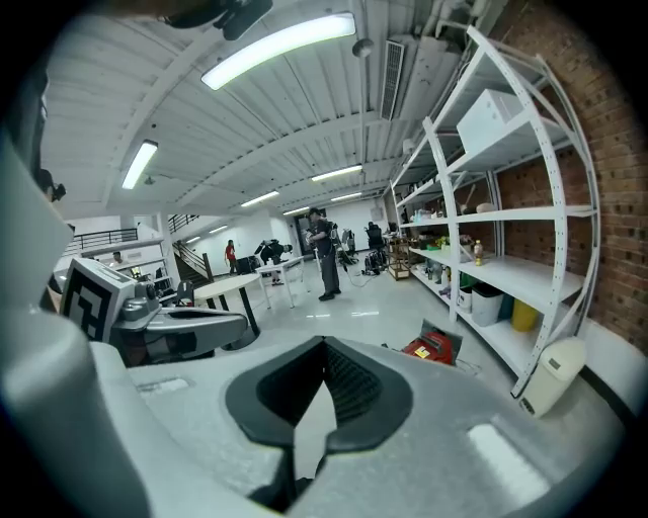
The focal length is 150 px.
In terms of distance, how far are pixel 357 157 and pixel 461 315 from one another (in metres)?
3.773

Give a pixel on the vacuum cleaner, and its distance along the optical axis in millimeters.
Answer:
[430, 347], 583 millimeters

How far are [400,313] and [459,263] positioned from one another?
34.21 inches

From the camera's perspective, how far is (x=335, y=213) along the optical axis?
17.501 ft

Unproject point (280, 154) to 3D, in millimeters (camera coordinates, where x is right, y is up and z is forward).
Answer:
(-862, 2052, 2557)

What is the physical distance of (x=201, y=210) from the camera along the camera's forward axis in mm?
3680

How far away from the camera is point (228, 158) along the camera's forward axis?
2.200 m

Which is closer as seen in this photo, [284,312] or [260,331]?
[260,331]

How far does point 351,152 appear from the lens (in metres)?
3.001

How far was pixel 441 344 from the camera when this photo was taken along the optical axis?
0.565 m

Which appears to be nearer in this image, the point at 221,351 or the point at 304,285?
the point at 221,351

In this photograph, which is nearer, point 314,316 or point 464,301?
point 464,301

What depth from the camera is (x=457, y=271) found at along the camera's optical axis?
1.114 meters

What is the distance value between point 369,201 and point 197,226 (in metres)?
6.293

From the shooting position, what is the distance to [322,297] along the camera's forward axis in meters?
2.532

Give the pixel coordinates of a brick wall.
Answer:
(571, 193)

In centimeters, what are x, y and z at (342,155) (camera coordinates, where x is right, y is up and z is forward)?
(39.8, 240.0, 308.8)

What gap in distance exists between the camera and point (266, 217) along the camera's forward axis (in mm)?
4860

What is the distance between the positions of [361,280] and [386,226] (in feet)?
10.525
